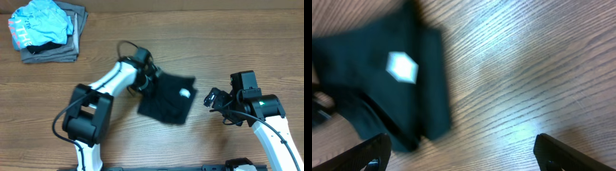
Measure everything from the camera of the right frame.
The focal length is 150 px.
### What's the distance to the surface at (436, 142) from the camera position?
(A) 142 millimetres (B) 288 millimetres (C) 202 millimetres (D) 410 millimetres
B

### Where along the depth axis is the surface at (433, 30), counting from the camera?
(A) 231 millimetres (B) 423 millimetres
A

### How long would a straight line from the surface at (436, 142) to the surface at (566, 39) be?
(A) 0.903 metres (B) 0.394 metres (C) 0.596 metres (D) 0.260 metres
D

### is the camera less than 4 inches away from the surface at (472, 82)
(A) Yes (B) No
B

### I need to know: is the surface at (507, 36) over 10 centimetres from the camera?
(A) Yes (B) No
A

